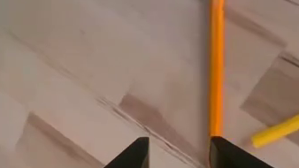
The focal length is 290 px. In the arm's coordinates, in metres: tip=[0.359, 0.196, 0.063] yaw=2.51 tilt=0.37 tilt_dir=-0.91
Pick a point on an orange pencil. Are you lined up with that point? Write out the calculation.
Orange pencil: at (217, 73)
Going straight down, the gripper lands at: (213, 103)
Error right in the image ≈ 0.001 m
Error up in the image ≈ 0.018 m
Image right, in the arm's axes = (cos(yaw), sin(yaw)) = (cos(2.51), sin(2.51)) = (-0.807, 0.590)
Image up, in the arm's axes = (-sin(yaw), cos(yaw)) = (-0.590, -0.807)
Move = error right · image right + error up · image up = 0.001 · (-0.807, 0.590) + 0.018 · (-0.590, -0.807) = (-0.011, -0.014) m
Target = tip + move = (0.359, 0.196) + (-0.011, -0.014) = (0.348, 0.182) m
Distance to move = √((-0.011)² + (-0.014)²) = 0.018 m
Lined up (within 0.02 m)? 0.018 < 0.02, so yes
